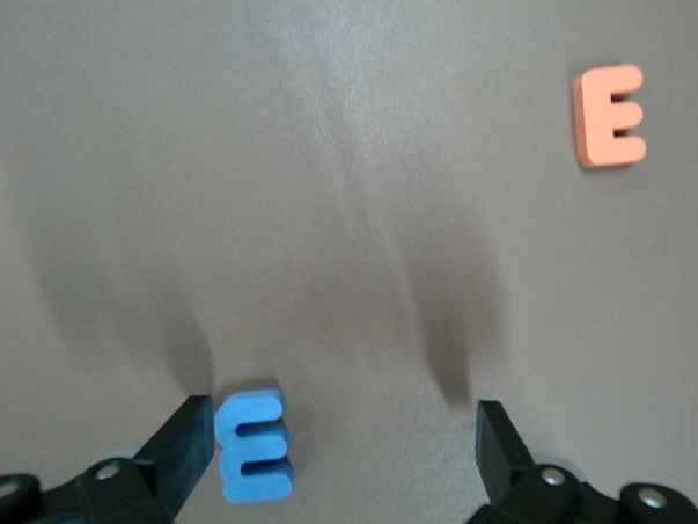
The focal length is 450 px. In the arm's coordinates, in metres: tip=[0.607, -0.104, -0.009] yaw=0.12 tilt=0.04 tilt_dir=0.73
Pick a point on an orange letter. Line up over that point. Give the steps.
Orange letter: pixel (603, 117)
Spot straight below the gripper: (345, 420)
Offset right in the image ≈ 0.089 m
Offset up in the image ≈ 0.105 m
Image right, in the arm's axes = (cos(yaw), sin(yaw)) = (cos(0.12), sin(0.12)) = (0.993, 0.120)
Image up, in the arm's axes = (-sin(yaw), cos(yaw)) = (-0.120, 0.993)
Move = offset right × image right + offset up × image up = 0.089 × (0.993, 0.120) + 0.105 × (-0.120, 0.993) = (0.076, 0.115) m
Target = tip + move = (0.607, -0.104) + (0.076, 0.115) = (0.683, 0.011) m
Length of the move = √(0.076² + 0.115²) = 0.138 m
Already lined up (within 0.02 m)? 0.138 ≥ 0.02, so no
